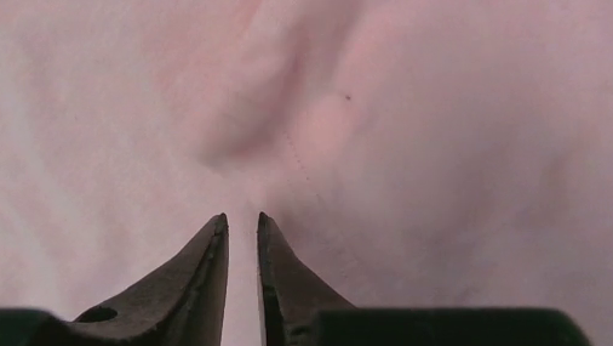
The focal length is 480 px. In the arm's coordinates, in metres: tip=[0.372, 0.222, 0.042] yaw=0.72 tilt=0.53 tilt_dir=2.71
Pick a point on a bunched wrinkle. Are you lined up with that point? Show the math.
Bunched wrinkle: at (248, 85)
Where the gripper would land: (259, 192)
Error right in the picture ≈ -0.003 m
Error up in the picture ≈ 0.040 m
Picture right, in the arm's axes = (cos(yaw), sin(yaw)) = (cos(0.72), sin(0.72)) = (0.752, 0.659)
Picture up, in the arm's axes = (-sin(yaw), cos(yaw)) = (-0.659, 0.752)
Move = error right * picture right + error up * picture up = -0.003 * (0.752, 0.659) + 0.040 * (-0.659, 0.752) = (-0.029, 0.028) m
Goal = tip + move = (0.372, 0.222) + (-0.029, 0.028) = (0.343, 0.250) m
Length of the move = sqrt((-0.029)^2 + 0.028^2) = 0.040 m
Lined up (within 0.02 m)? 0.040 >= 0.02, so no
